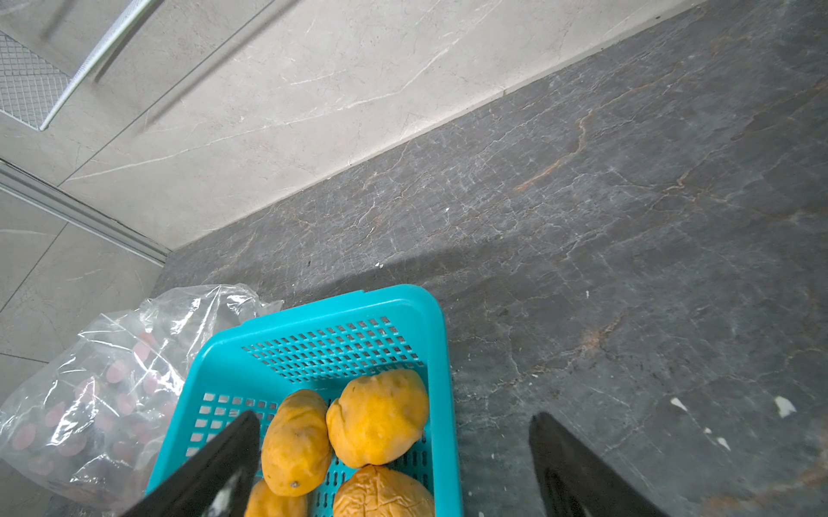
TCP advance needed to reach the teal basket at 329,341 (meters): 0.135
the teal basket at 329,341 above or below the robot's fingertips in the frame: above
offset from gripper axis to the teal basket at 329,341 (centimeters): left by 6.4, down by 8.7
